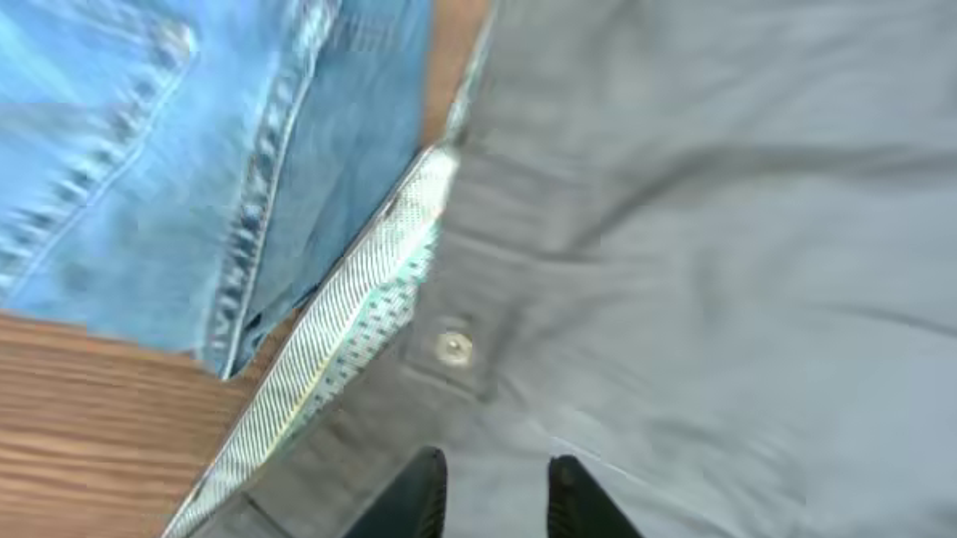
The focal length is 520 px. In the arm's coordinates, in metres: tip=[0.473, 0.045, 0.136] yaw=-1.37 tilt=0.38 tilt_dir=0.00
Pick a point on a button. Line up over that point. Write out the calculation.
Button: pixel (453, 344)
Where the gripper would land: (472, 335)
Offset right in the image: about -0.009 m
Offset up in the image: about -0.004 m
Image right, in the arm's axes = (cos(yaw), sin(yaw)) = (cos(-1.37), sin(-1.37)) = (0.199, -0.980)
Image up, in the arm's axes = (-sin(yaw), cos(yaw)) = (0.980, 0.199)
Move = offset right * image right + offset up * image up = -0.009 * (0.199, -0.980) + (-0.004) * (0.980, 0.199) = (-0.006, 0.008) m
New position = tip + move = (0.473, 0.045) + (-0.006, 0.008) = (0.467, 0.053) m
Length of the move = sqrt((-0.006)^2 + 0.008^2) = 0.010 m
Lined up to begin with (within 0.02 m)? 0.010 < 0.02, so yes
